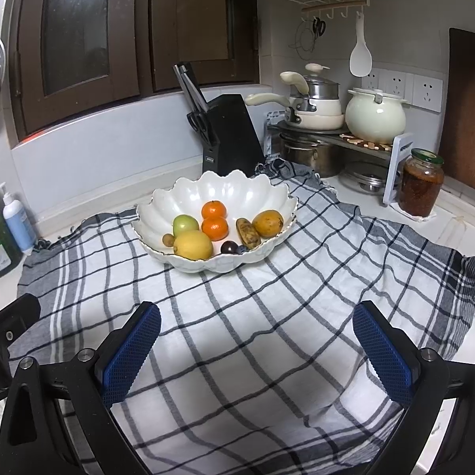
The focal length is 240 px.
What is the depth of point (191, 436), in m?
0.17
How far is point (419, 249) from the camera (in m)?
0.39
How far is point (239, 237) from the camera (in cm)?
42.4
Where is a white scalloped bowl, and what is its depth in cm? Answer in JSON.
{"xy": [241, 190], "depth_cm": 51.1}
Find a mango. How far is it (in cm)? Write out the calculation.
Pixel: (268, 223)
Edge pixels: (256, 231), (281, 215)
Apparent size = sqrt((281 - 256)^2 + (231 - 215)^2) = 30 px
Real size ≈ 4.8 cm
Distance from the camera = focal length * real size / apparent size = 240 * 4.8 / 30 = 38.4 cm
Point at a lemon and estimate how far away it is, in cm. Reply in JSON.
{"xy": [194, 244], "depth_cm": 33.3}
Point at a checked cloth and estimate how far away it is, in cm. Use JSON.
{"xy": [253, 317], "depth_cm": 30.0}
